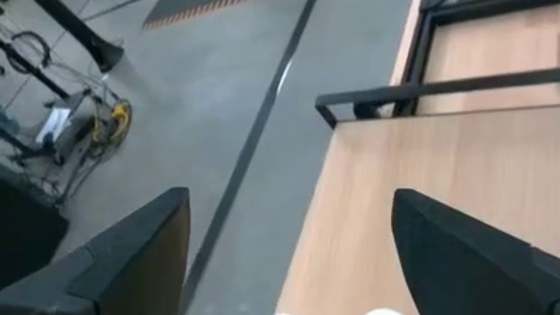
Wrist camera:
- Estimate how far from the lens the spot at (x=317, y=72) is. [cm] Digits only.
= 205.9
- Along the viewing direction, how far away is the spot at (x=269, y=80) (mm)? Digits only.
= 2228
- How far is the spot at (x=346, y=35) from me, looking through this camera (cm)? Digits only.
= 209.8
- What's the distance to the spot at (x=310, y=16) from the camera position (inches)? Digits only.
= 92.9
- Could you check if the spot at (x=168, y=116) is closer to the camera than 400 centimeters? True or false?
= True
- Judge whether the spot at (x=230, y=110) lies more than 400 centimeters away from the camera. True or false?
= False
